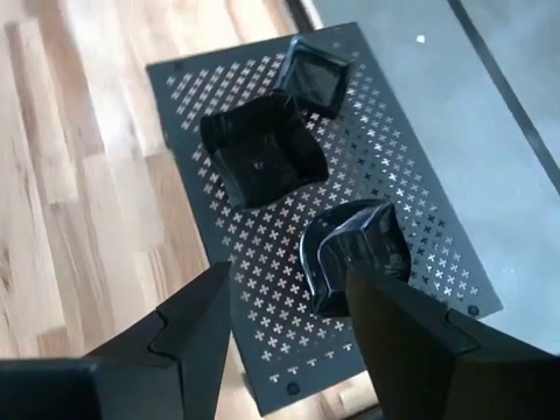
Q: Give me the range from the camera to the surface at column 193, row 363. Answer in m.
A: around 0.065 m
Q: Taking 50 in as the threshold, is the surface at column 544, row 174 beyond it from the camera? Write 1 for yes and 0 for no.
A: 1
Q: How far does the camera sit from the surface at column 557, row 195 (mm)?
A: around 1646 mm
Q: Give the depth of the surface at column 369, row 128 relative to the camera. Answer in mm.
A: around 372 mm
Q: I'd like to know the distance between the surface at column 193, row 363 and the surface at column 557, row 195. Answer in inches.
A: around 77.7 in
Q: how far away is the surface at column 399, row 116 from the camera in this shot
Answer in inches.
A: around 15.1 in
